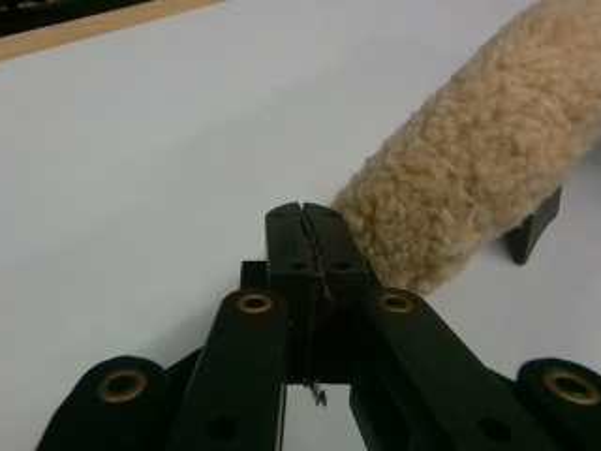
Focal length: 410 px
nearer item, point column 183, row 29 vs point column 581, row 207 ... point column 581, row 207
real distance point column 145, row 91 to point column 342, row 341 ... 0.26 m
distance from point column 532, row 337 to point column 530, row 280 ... 0.03 m
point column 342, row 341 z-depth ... 0.08 m
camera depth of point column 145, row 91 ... 0.28 m
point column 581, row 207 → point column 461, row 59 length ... 0.17 m
